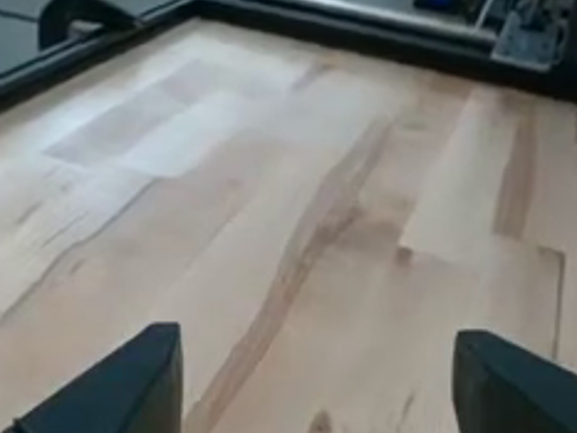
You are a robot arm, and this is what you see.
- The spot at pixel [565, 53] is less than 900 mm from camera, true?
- Yes
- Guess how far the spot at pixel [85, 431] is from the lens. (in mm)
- About 74 mm
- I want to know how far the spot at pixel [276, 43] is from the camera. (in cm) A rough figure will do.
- About 69 cm
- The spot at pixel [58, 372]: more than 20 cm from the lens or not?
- Yes
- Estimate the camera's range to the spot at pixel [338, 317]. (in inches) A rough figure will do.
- About 14 in
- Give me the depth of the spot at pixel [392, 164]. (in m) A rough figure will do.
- About 0.51 m
